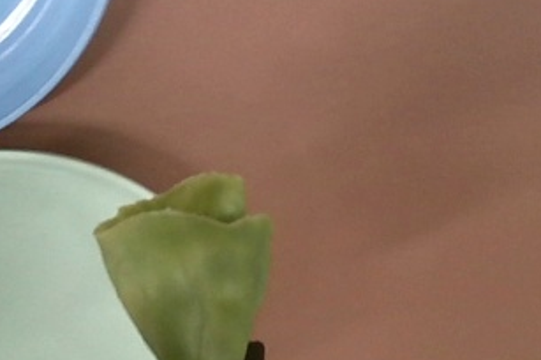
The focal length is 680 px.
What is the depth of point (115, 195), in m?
0.288
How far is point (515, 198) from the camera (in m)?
0.351
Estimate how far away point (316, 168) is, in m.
0.321
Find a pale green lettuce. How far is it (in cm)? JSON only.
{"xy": [189, 274], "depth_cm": 12.8}
